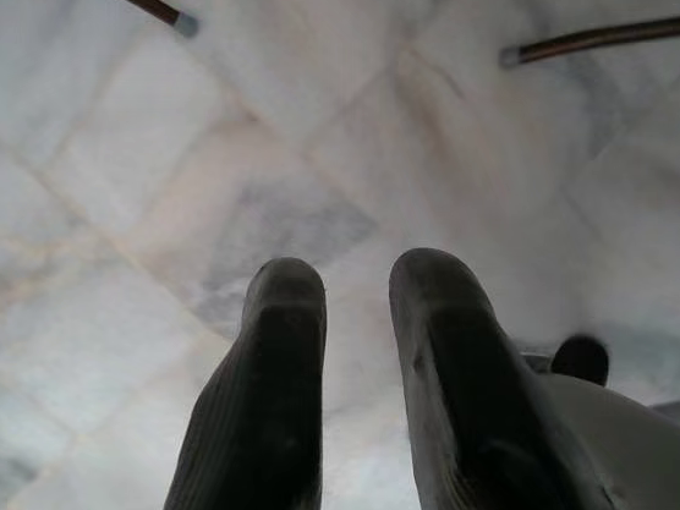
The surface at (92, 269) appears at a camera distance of 25 in.
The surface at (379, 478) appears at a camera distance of 25 in.
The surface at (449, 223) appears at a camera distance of 25 in.
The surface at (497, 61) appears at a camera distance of 25 in.
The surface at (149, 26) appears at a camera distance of 25 in.
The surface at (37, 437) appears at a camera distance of 25 in.
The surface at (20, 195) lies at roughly 26 in from the camera.
